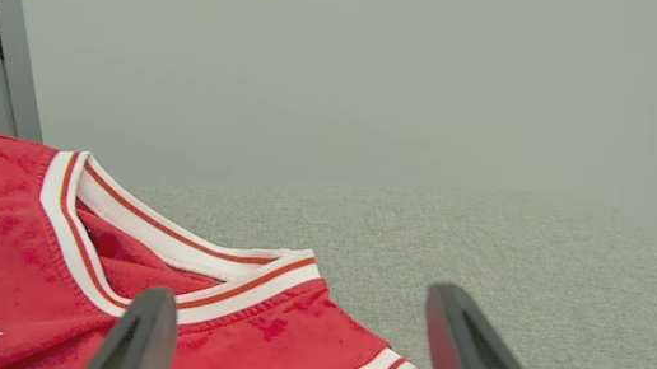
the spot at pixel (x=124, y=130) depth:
782 millimetres
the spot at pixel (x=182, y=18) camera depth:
736 millimetres
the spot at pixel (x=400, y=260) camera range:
375 millimetres
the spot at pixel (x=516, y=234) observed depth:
430 millimetres
